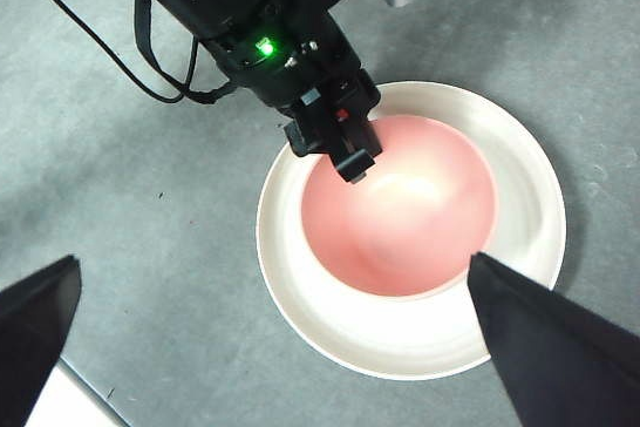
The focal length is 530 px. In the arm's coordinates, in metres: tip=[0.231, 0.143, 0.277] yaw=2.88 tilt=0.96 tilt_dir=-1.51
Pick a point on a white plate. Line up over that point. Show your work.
White plate: at (417, 338)
Spot straight below the gripper: (447, 382)
Error right in the image ≈ -0.012 m
Error up in the image ≈ 0.025 m
Image right, in the arm's axes = (cos(yaw), sin(yaw)) = (cos(2.88), sin(2.88)) = (-0.966, 0.259)
Image up, in the arm's axes = (-sin(yaw), cos(yaw)) = (-0.259, -0.966)
Move = error right · image right + error up · image up = -0.012 · (-0.966, 0.259) + 0.025 · (-0.259, -0.966) = (0.005, -0.027) m
New position = tip + move = (0.231, 0.143) + (0.005, -0.027) = (0.236, 0.116) m
Length of the move = √(0.005² + (-0.027)²) = 0.027 m
Already lined up (within 0.02 m)? 0.027 ≥ 0.02, so no
